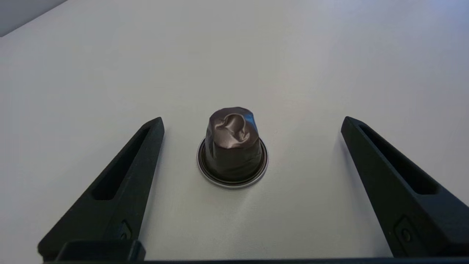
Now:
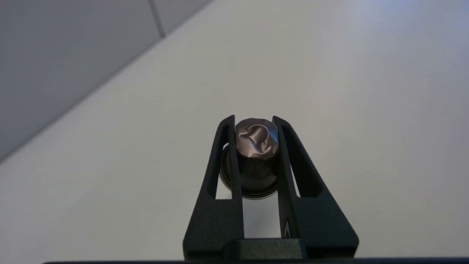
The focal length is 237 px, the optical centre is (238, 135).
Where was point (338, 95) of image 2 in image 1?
[299, 52]
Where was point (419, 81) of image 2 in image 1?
[390, 37]
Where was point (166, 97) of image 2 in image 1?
[79, 54]
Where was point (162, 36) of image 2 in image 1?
out of view
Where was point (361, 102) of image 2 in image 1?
[326, 60]
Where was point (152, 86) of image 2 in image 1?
[60, 40]
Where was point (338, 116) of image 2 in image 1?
[299, 76]
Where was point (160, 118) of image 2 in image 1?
[65, 81]
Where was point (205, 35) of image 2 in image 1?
out of view
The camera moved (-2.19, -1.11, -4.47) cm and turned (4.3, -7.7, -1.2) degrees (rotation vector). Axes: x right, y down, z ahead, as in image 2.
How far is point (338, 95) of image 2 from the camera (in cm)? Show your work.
Match in image 1: (299, 52)
Lens distortion: small
Without the rotation = (299, 52) rotated by (-4.3, 7.7, 1.2) degrees = (334, 70)
Shift in y = 70 - 95 = -25 px
Pixels from centre = 70 - 135 = -65 px
Depth = (focal length · move down - pixels from centre · move ahead) / shift = (237 · (-1.11) - (-65) · (-4.47)) / (-25) = (-263.07 - 290.55) / (-25) = -553.62 / (-25) = 22.1 cm
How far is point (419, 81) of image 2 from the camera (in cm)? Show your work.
Match in image 1: (390, 37)
Lens distortion: small
Without the rotation = (390, 37) rotated by (-4.3, 7.7, 1.2) degrees = (436, 52)
Shift in y = 52 - 81 = -29 px
Pixels from centre = 52 - 135 = -83 px
Depth = (focal length · move down - pixels from centre · move ahead) / shift = (237 · (-1.11) - (-83) · (-4.47)) / (-29) = (-263.07 - 371.01) / (-29) = -634.08 / (-29) = 21.9 cm
